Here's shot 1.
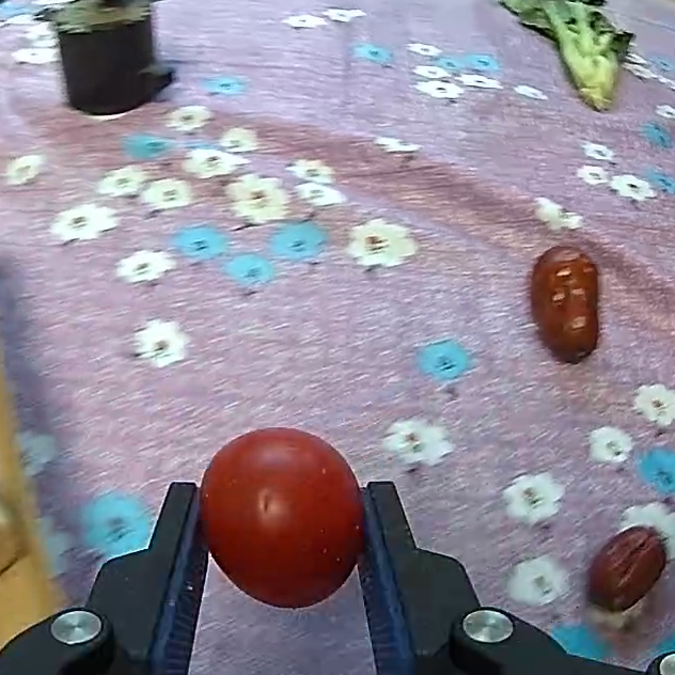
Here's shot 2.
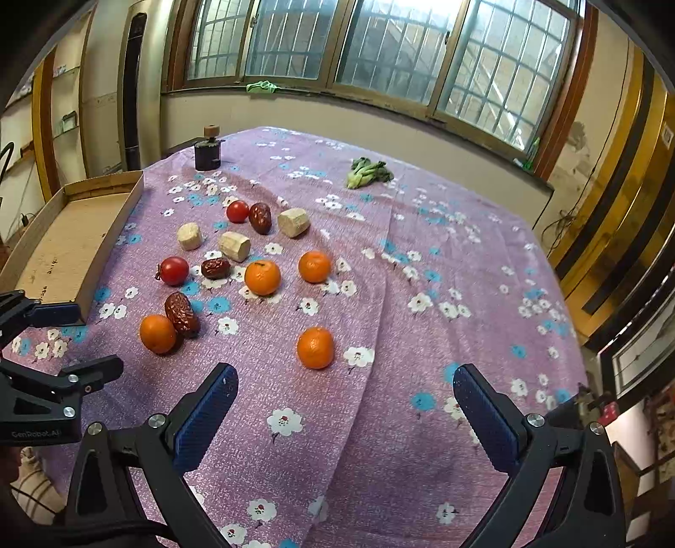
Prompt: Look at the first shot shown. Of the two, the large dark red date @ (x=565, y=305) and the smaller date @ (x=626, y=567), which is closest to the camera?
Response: the smaller date

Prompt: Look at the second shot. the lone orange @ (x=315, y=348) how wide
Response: 2.9cm

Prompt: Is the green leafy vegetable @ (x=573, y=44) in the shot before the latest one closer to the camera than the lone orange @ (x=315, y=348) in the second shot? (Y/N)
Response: N

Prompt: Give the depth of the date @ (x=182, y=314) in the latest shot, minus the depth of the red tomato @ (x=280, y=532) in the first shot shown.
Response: 8.4cm

